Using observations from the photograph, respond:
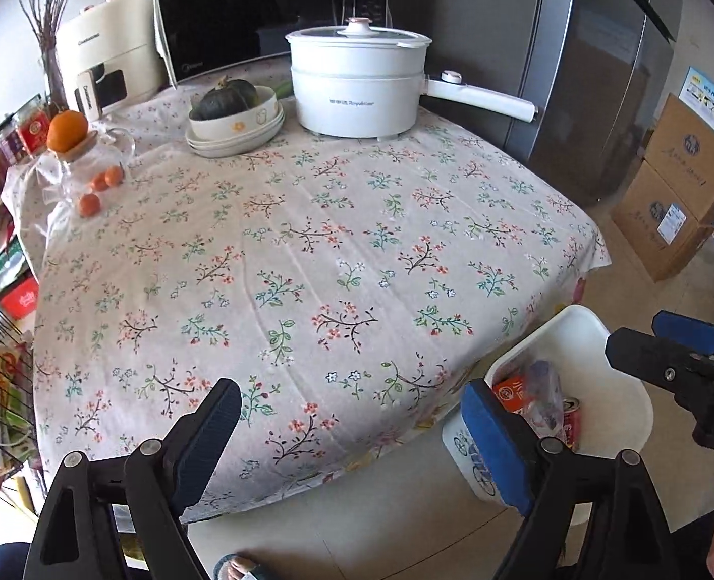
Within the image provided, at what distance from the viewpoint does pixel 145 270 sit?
0.985 feet

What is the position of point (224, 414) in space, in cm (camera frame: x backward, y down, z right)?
(-9.2, 4.2, -4.5)

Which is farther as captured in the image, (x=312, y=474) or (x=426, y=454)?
(x=426, y=454)

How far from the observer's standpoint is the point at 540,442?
68mm

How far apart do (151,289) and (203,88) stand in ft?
1.47

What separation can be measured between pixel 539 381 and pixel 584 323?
0.12 metres

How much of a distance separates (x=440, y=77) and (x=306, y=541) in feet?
2.64

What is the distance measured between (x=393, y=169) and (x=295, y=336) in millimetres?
283

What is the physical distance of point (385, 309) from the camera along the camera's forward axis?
0.905 ft

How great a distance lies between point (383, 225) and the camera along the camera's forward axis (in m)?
0.34

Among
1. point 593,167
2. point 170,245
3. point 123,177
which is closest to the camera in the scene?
point 170,245

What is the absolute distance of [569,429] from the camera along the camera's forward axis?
359 millimetres

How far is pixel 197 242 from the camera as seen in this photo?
32.6 cm

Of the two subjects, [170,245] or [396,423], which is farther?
[170,245]

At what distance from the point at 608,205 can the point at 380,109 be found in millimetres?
1155

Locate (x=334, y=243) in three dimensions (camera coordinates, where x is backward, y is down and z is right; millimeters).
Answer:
(-323, -49, -23)

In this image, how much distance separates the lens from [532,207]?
0.38m

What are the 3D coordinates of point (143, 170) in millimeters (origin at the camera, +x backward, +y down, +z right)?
(-438, -222, -390)

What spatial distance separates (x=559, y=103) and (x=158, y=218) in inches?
28.74

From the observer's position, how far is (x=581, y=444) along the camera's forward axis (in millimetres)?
361

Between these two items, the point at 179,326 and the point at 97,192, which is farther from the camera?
the point at 97,192

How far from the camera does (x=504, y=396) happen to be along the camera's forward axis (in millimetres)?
417

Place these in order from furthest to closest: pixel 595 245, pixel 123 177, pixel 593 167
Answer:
1. pixel 593 167
2. pixel 123 177
3. pixel 595 245
